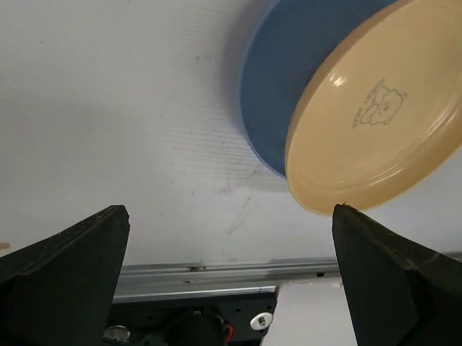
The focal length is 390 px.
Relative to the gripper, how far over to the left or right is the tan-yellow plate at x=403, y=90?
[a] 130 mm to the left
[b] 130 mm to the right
b
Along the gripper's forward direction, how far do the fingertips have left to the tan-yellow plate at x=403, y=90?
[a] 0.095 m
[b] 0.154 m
b
